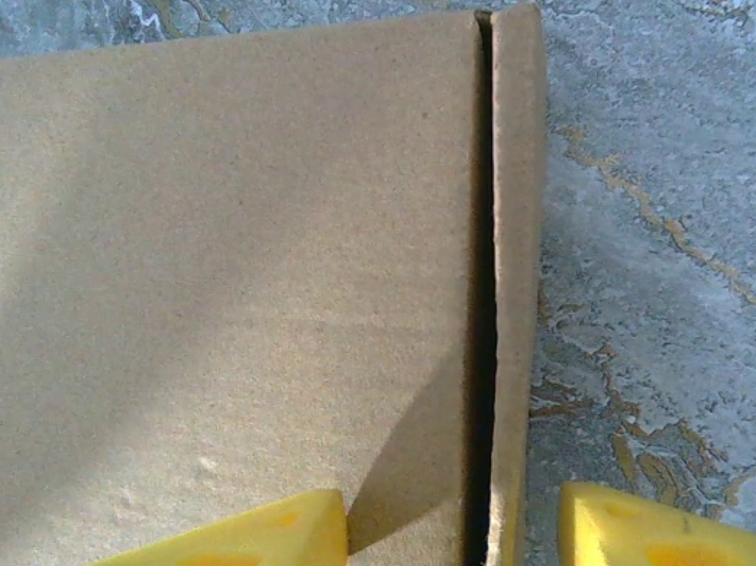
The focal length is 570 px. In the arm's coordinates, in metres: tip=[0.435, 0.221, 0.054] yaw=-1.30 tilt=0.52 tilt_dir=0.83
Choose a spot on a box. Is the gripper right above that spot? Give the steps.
Box: at (259, 243)
Going straight down, the gripper lands at: (454, 510)
Gap right in the picture ≈ -0.042 m
Gap up in the picture ≈ 0.047 m
Picture right, in the arm's axes = (cos(yaw), sin(yaw)) = (cos(-1.30), sin(-1.30)) = (0.267, -0.964)
Picture up, in the arm's axes = (-sin(yaw), cos(yaw)) = (0.964, 0.267)
Move = gap right × picture right + gap up × picture up = -0.042 × (0.267, -0.964) + 0.047 × (0.964, 0.267) = (0.034, 0.053) m
Target = tip + move = (0.435, 0.221) + (0.034, 0.053) = (0.469, 0.274) m
Distance to move = √(0.034² + 0.053²) = 0.063 m
Lined up (within 0.02 m)? 0.063 ≥ 0.02, so no
